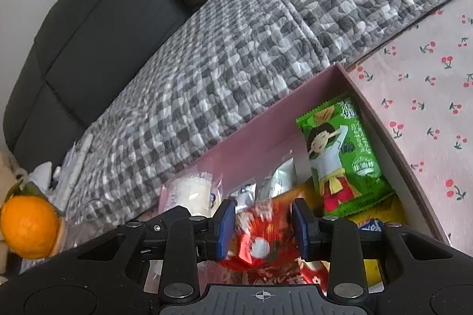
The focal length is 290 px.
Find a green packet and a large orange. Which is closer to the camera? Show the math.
Green packet: at (351, 183), depth ≈ 18.5 cm
Large orange: at (29, 222), depth ≈ 28.3 cm
Compare the depths: 18.5 < 28.3
Answer: green packet
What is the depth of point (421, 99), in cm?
23.0
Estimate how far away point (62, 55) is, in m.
0.81
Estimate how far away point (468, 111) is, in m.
0.19
